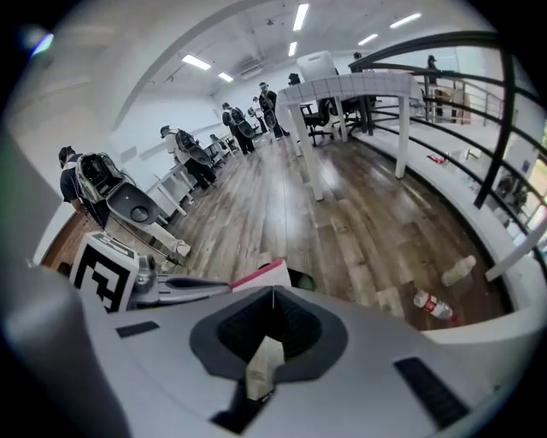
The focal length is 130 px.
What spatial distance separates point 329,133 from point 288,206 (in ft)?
5.534

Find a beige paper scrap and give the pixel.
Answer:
(263,367)

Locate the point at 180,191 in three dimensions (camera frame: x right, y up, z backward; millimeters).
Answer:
(-2272, 731, -2681)

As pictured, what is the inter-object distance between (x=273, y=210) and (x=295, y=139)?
115.5 centimetres

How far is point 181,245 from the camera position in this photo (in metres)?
1.158

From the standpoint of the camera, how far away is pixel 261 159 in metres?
2.353

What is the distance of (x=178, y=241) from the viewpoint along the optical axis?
3.832ft

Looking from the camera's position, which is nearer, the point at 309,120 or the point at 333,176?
the point at 333,176

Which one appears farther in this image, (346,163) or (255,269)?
(346,163)

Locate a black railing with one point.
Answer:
(503, 128)

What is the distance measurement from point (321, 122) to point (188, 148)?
236.9 cm

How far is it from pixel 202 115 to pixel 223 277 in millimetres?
5723

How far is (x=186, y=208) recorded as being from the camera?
90.00 inches

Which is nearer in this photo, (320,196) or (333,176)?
(320,196)

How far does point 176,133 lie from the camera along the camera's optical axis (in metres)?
1.775

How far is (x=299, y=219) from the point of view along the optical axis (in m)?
0.909

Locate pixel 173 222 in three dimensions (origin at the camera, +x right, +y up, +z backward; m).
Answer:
(-1.922, -0.025, -2.099)

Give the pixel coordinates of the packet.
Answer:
[261, 276]

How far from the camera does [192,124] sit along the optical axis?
3244 mm

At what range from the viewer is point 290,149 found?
2138 mm
